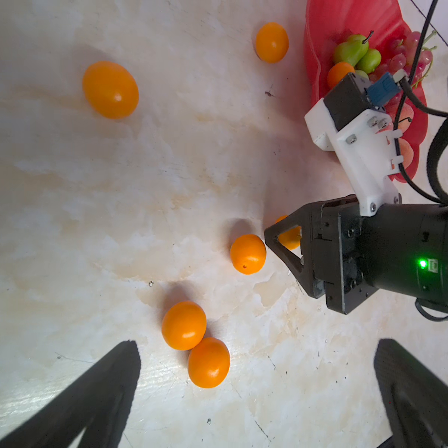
<question>In relation to the red scalloped fruit bowl at (337, 19), is the orange ball at (210, 358) right or left in the image?</question>
<answer>left</answer>
<question>The orange ball at (210, 358) is fixed. To meet it, should the red scalloped fruit bowl at (337, 19) go farther from the camera or closer to the camera? Reply with one of those two words.</question>
<answer>closer</answer>
<question>Quick question: up or down in the image to get the gripper away from the orange ball at (210, 358)?</question>
<answer>up</answer>
